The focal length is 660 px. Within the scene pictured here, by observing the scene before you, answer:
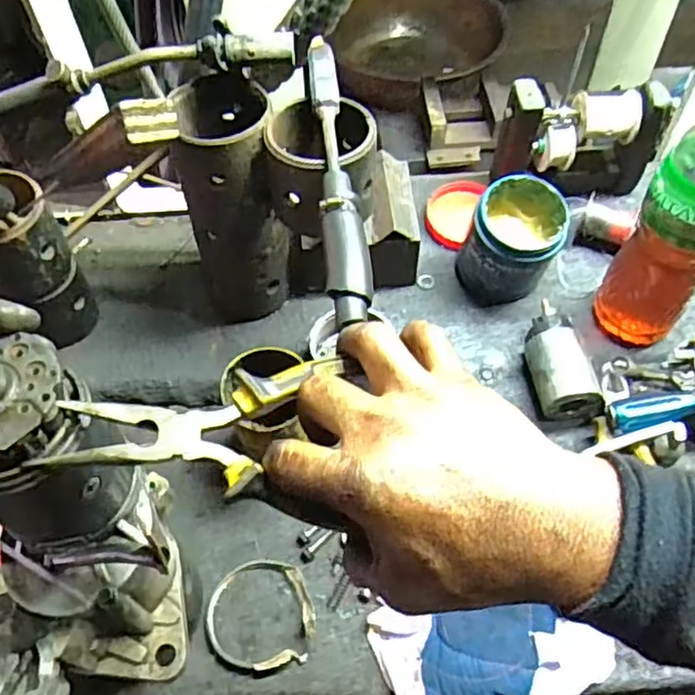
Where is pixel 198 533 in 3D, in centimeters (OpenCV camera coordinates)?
(-13.1, 16.3, 58.4)

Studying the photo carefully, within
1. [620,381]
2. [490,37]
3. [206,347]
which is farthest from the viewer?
[490,37]

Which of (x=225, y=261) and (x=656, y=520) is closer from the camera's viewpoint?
(x=656, y=520)

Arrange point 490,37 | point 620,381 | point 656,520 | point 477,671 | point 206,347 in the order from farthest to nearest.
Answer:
point 490,37, point 206,347, point 620,381, point 477,671, point 656,520

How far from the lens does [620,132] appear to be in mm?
655

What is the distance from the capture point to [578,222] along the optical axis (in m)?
0.698

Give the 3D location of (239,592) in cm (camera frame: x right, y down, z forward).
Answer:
(-9.0, 20.5, 55.3)

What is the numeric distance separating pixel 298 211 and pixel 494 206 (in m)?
0.227

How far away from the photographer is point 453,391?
30.2 cm

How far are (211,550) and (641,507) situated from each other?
0.412m

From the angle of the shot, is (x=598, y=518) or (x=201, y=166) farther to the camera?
(x=201, y=166)

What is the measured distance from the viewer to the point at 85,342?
0.673 meters

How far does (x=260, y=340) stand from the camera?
0.668 m

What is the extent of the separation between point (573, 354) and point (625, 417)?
7.2 cm

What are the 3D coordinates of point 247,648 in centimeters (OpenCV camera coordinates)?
(-8.0, 24.1, 53.1)

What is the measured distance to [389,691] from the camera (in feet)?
1.666

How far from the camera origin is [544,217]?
643mm

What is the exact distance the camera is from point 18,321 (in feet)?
1.090

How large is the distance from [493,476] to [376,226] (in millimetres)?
416

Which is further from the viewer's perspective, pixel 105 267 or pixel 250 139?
pixel 105 267

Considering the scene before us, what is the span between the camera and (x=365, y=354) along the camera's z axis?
1.026ft

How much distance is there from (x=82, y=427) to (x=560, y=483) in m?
0.231

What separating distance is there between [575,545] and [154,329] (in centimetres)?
52.6
